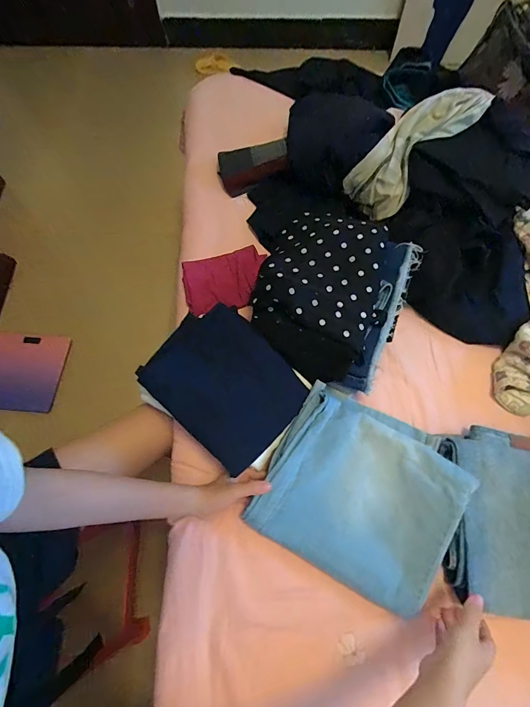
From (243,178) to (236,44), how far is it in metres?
1.306

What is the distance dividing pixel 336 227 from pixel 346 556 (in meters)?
0.504

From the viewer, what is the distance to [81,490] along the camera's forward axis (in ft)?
1.346

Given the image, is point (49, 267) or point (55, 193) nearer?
point (55, 193)

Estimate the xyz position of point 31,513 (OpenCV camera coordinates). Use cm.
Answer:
(-26.1, 17.9, 37.6)

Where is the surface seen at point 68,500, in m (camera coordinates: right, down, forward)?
(-0.235, 0.176, 0.400)

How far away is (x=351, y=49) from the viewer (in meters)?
1.684

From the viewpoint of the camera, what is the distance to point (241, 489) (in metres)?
0.480

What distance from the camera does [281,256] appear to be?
0.542m

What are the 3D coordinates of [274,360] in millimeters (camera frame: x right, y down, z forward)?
(15, 12, 542)

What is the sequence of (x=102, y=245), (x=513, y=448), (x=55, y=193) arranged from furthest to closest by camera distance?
1. (x=102, y=245)
2. (x=55, y=193)
3. (x=513, y=448)

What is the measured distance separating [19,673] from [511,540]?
2.233 feet

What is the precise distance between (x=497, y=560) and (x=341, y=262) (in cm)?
48.4

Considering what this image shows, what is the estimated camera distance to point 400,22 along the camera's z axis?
1.603 meters

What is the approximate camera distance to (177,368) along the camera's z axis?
1.626 feet

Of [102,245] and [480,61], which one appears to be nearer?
[480,61]

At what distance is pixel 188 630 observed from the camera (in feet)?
1.541

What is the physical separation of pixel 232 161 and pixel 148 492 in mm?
666

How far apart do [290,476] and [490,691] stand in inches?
15.46

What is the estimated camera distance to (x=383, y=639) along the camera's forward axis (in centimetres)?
45.7

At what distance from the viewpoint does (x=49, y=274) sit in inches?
50.46

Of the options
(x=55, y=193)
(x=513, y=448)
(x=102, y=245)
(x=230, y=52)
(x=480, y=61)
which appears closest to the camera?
(x=513, y=448)

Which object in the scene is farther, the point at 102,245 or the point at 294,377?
the point at 102,245
